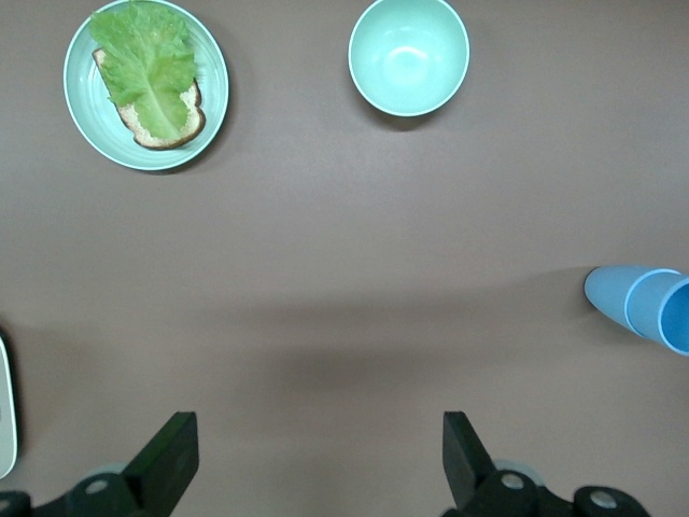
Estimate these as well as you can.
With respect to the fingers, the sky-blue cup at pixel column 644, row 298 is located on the right.
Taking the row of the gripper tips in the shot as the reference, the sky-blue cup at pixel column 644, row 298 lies above it.
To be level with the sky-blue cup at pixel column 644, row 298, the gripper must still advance 267 millimeters.
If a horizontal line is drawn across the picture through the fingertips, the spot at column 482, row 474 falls below it.
